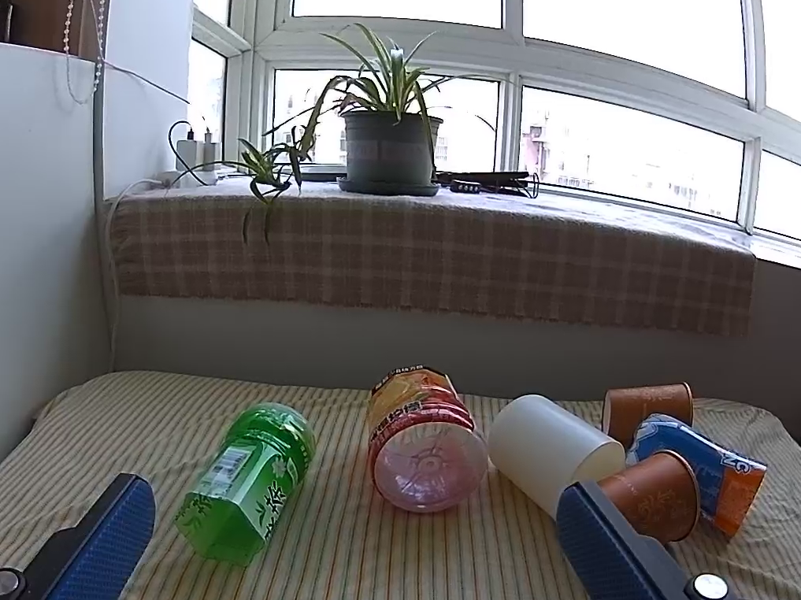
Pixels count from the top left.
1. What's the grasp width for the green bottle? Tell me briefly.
The green bottle has a width of 52 millimetres.
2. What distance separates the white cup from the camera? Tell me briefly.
The white cup has a depth from the camera of 322 millimetres.
